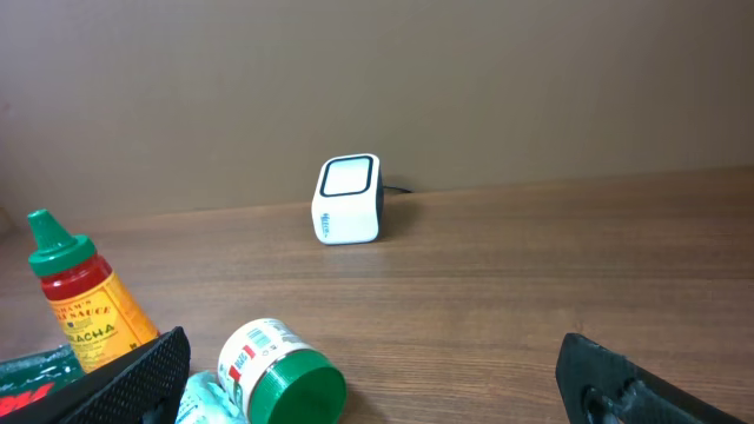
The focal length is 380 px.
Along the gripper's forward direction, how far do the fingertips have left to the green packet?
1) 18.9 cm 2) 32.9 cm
1) 18.9 cm
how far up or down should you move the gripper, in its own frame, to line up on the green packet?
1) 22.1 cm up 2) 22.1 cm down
2) 22.1 cm down
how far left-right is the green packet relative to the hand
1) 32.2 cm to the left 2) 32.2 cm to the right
1) 32.2 cm to the left
